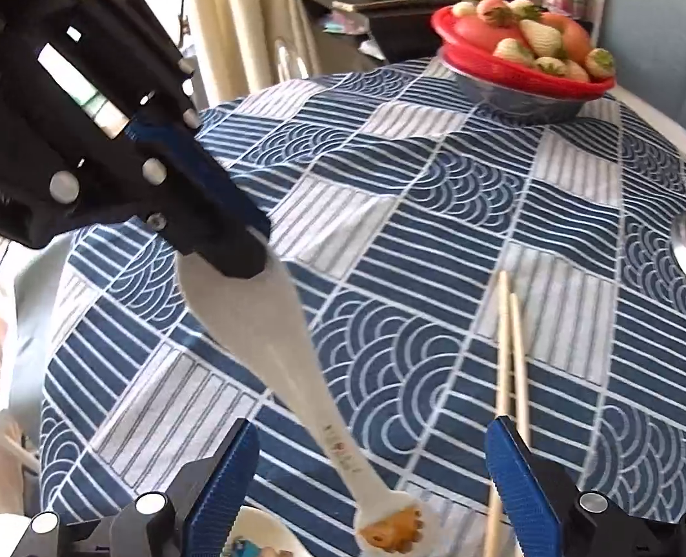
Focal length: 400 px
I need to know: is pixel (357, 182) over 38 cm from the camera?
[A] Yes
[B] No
B
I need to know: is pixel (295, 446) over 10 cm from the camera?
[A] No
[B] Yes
B
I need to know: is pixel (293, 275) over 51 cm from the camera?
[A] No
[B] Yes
A
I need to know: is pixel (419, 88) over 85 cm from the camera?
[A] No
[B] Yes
A
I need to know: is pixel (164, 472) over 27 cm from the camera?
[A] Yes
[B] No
B
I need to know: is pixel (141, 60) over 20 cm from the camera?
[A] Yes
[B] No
B
